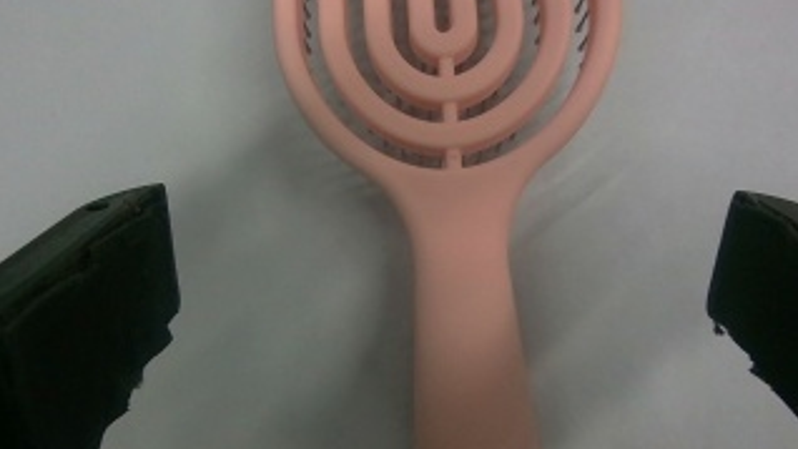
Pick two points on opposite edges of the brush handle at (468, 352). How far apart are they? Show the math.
Actual size ≈ 2.1 cm
Opposite edges: (415, 352), (523, 352)
Apparent size = 523 - 415 = 108 px
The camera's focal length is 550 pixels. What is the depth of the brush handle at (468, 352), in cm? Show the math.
Depth = focal length * actual size / apparent size = 550 * 2.1 / 108 = 10.7 cm
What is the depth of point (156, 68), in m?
0.158
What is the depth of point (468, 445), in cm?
10.1
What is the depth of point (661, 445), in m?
0.124
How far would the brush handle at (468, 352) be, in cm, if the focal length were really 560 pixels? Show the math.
Depth = focal length * actual size / apparent size = 560 * 2.1 / 108 = 10.9 cm
